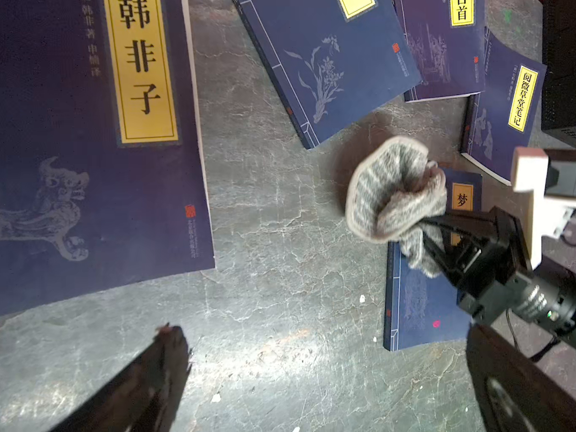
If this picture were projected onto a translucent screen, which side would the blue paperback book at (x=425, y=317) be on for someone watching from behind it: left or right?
left

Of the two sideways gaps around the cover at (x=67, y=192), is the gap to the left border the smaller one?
yes

